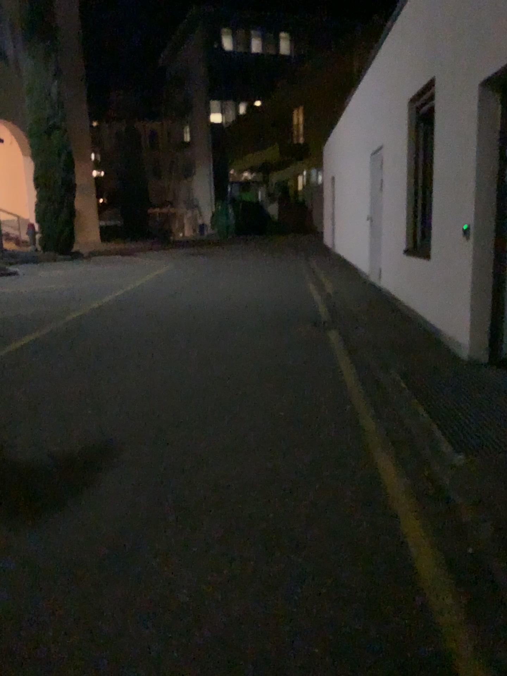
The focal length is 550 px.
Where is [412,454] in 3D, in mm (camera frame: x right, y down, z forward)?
(899, 696, 3119)

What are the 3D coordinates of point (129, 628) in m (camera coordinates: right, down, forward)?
(-0.41, 0.99, 1.84)

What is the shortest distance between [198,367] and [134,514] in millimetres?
2267

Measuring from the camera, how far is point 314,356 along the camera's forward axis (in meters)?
4.89

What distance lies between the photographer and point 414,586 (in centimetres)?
205

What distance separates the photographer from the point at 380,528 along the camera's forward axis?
2408 mm

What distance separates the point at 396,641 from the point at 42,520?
158cm

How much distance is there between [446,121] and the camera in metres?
4.63

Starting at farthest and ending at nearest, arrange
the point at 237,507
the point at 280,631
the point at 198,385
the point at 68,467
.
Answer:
the point at 198,385
the point at 68,467
the point at 237,507
the point at 280,631

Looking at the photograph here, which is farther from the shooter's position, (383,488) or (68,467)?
(68,467)

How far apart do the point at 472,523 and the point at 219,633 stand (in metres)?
1.22

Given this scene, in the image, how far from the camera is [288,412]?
374 centimetres

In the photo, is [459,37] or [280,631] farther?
[459,37]

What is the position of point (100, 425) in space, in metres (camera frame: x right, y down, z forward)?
(-0.98, 0.61, 3.57)

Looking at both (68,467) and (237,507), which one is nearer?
(237,507)

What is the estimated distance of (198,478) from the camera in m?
2.87

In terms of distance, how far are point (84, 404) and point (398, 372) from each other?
241 cm

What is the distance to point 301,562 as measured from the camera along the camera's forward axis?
2.19 meters

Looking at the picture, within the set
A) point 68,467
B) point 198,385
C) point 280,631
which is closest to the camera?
point 280,631

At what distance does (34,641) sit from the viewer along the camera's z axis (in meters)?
1.78

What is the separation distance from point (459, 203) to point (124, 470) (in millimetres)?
3292

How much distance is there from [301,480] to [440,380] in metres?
1.78

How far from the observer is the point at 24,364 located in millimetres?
4836
